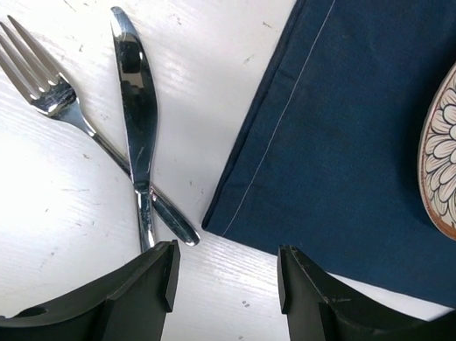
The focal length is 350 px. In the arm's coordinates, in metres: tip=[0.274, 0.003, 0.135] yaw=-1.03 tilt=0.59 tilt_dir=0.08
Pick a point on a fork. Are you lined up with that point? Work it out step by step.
Fork: at (32, 72)
Spot straight below the gripper: (185, 178)
Offset right in the picture: about -0.089 m
Offset up in the picture: about 0.075 m
Picture right, in the arm's axes = (cos(yaw), sin(yaw)) = (cos(-1.03), sin(-1.03)) = (0.515, -0.857)
Picture up, in the arm's axes = (-sin(yaw), cos(yaw)) = (0.857, 0.515)
Move = offset right * picture right + offset up * picture up = -0.089 * (0.515, -0.857) + 0.075 * (0.857, 0.515) = (0.018, 0.115) m
Target = tip + move = (0.274, 0.003) + (0.018, 0.115) = (0.292, 0.118) m
Distance to move = sqrt(0.018^2 + 0.115^2) = 0.116 m
Lined up (within 0.02 m)? 0.116 >= 0.02, so no
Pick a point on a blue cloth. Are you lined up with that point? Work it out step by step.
Blue cloth: at (319, 179)
Spot straight below the gripper: (185, 178)
Offset right in the picture: about 0.111 m
Offset up in the picture: about -0.007 m
Picture right, in the arm's axes = (cos(yaw), sin(yaw)) = (cos(-1.03), sin(-1.03)) = (0.515, -0.857)
Picture up, in the arm's axes = (-sin(yaw), cos(yaw)) = (0.857, 0.515)
Move = offset right * picture right + offset up * picture up = 0.111 * (0.515, -0.857) + (-0.007) * (0.857, 0.515) = (0.051, -0.099) m
Target = tip + move = (0.274, 0.003) + (0.051, -0.099) = (0.325, -0.096) m
Distance to move = sqrt(0.051^2 + (-0.099)^2) = 0.111 m
Lined up (within 0.02 m)? 0.111 >= 0.02, so no
